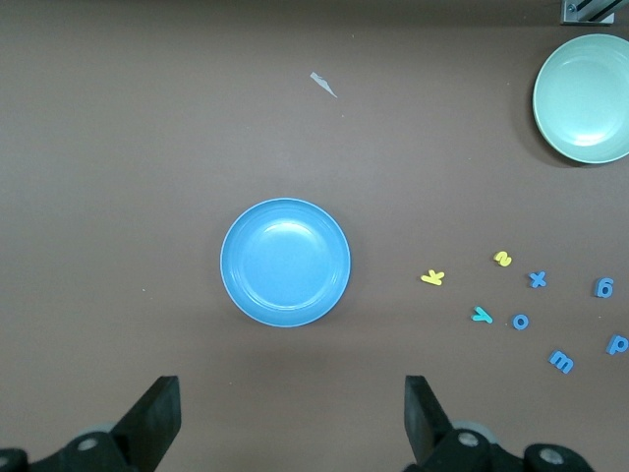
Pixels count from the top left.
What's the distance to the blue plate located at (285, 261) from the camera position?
Approx. 596 mm
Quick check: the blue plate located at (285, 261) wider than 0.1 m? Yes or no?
Yes
